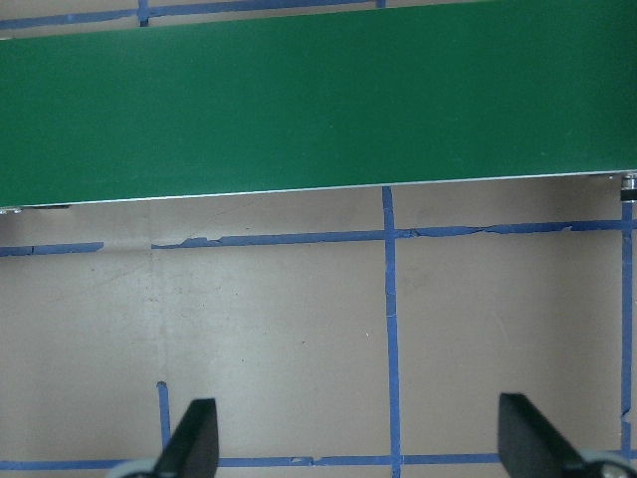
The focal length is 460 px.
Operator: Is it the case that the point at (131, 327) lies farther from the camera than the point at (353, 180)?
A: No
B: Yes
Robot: B
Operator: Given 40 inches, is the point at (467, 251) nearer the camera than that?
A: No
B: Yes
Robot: B
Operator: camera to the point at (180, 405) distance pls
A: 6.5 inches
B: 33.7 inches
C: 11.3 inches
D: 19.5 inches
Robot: D
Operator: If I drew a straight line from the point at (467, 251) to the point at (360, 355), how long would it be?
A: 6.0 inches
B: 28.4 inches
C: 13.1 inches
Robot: A
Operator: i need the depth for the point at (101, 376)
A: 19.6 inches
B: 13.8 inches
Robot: A
